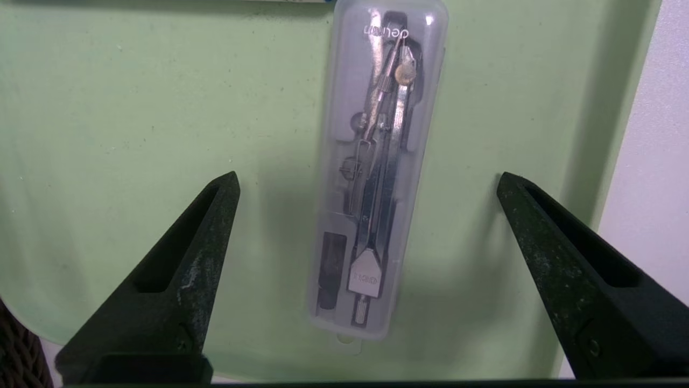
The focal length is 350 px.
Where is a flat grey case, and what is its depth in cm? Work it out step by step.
Pixel: (376, 172)
Opposite edges: (320, 160), (420, 171)
Size in the image = √((420 - 320)² + (171 - 160)²) = 101 px
Actual size ≈ 3.6 cm
Distance = focal length · actual size / size in the image = 350 · 3.6 / 101 = 12.5 cm
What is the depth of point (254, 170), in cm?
14.1
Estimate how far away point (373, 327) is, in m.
0.136
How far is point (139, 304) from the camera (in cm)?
7.0
